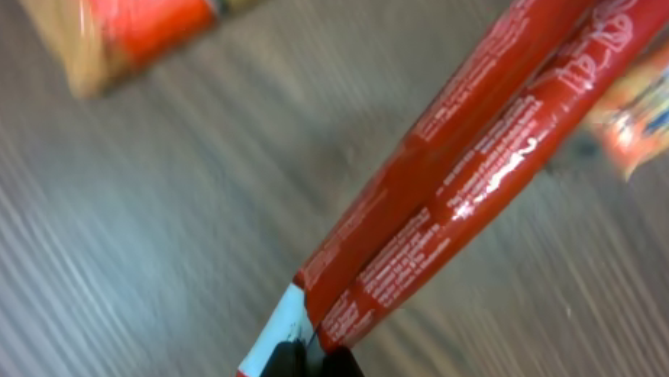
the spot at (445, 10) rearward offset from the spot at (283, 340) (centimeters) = 10.4
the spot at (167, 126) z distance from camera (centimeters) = 19.6
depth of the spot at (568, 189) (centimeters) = 19.2
